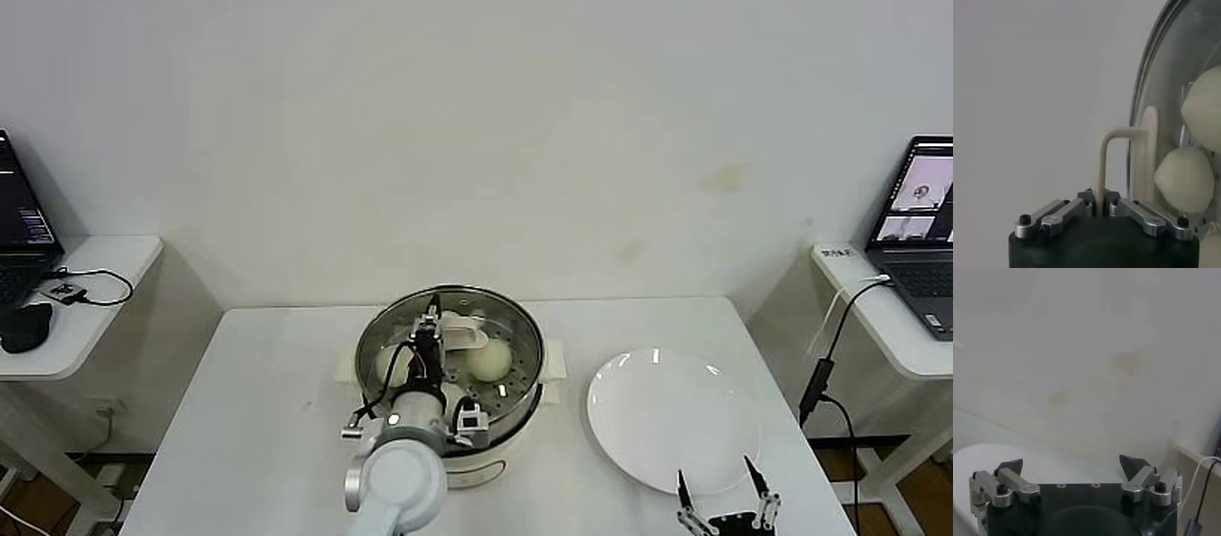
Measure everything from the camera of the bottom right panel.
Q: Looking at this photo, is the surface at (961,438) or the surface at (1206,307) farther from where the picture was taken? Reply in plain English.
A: I'd go with the surface at (1206,307).
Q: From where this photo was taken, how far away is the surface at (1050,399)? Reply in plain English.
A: I'd say 71.2 cm.
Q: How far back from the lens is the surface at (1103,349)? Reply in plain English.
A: Depth: 72.7 cm.
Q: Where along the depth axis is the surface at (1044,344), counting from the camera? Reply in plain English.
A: I'd say 69.9 cm.
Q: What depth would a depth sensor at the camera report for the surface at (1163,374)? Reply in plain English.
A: About 76.2 cm from the camera.
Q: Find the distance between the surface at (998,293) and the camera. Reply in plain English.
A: About 67.1 cm.
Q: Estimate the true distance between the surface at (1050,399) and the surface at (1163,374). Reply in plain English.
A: I'd say 35.3 cm.
